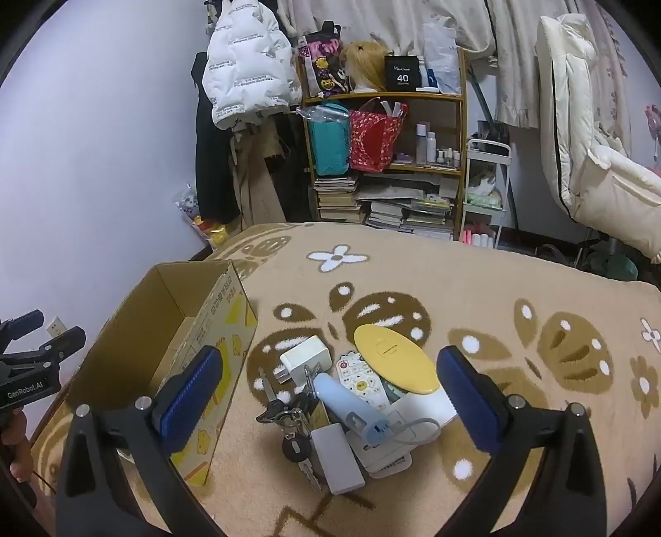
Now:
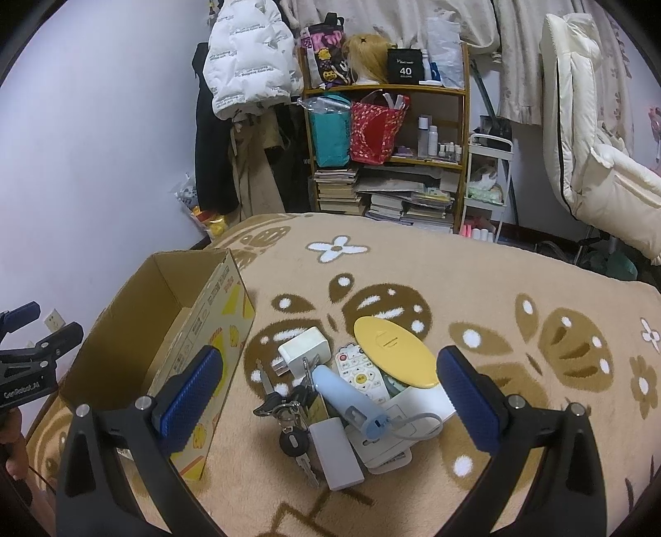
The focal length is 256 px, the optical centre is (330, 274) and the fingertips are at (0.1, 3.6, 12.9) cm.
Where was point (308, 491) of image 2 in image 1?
[310, 495]
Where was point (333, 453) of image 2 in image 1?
[334, 458]
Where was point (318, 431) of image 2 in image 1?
[320, 437]
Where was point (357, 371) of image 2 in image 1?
[358, 379]
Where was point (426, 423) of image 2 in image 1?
[425, 428]
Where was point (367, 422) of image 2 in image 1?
[367, 427]
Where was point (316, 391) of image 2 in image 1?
[317, 398]
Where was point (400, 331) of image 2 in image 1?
[400, 338]
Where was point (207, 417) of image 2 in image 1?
[211, 422]
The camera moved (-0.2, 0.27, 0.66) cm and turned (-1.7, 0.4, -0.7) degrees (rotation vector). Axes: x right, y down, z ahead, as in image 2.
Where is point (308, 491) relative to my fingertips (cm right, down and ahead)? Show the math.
In image 1: (310, 495)
Lens distortion: too large to triangulate
Estimated depth ≈ 17.1 cm
Right of the camera ≈ -2.1 cm
Down from the camera ≈ 20.0 cm
Offset = (right, down, depth) - fingertips = (-2.1, 20.0, 17.1) - (0.1, 3.6, 12.9) = (-2.2, 16.4, 4.2) cm
Between the fingers? no
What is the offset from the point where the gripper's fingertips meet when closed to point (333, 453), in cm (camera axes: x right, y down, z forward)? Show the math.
In image 1: (334, 458)
Lens distortion: too large to triangulate
Estimated depth ≈ 16.8 cm
Right of the camera ≈ 0.2 cm
Down from the camera ≈ 14.4 cm
Offset = (right, down, depth) - fingertips = (0.2, 14.4, 16.8) - (0.1, 3.6, 12.9) = (0.1, 10.8, 3.9) cm
Between the fingers? no
